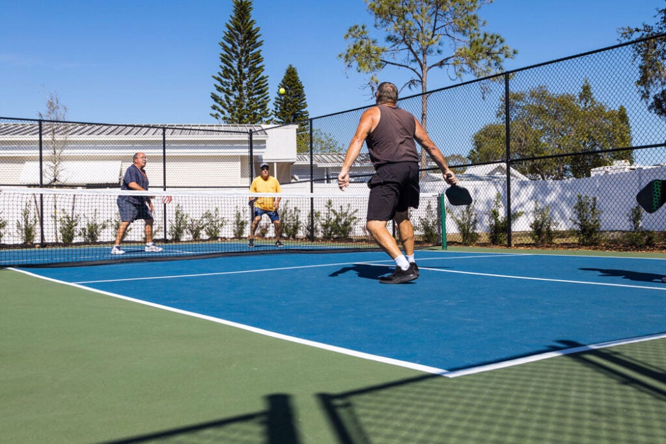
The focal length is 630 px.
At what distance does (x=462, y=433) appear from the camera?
2.21 metres

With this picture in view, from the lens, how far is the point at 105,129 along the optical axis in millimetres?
26500

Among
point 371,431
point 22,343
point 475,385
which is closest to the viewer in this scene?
point 371,431

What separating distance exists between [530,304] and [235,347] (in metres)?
2.57

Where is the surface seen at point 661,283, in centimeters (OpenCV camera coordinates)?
(325, 61, 625)

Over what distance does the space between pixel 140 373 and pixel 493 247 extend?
10697 millimetres

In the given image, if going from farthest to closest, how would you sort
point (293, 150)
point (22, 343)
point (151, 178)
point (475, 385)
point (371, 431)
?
point (293, 150), point (151, 178), point (22, 343), point (475, 385), point (371, 431)

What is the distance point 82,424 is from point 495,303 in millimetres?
3593

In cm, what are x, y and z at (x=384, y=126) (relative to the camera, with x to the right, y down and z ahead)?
(54, -100, 663)

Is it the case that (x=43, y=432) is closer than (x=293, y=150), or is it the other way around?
(x=43, y=432)

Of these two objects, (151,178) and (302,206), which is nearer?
(302,206)

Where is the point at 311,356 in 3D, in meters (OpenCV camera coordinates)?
(-0.12, 0.72, 3.39)

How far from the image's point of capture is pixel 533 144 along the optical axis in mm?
32125

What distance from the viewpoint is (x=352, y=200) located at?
18094 mm

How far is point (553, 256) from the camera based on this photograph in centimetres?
995

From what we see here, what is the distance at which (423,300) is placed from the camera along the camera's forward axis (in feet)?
17.5

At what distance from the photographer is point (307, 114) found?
55344mm

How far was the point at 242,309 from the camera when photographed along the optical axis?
16.6ft

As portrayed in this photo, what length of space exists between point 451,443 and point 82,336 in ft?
8.99

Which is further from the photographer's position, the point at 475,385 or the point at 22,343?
the point at 22,343

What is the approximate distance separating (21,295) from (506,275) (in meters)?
5.13

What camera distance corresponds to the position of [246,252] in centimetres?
1112

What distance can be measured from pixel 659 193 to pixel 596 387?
12.9 ft
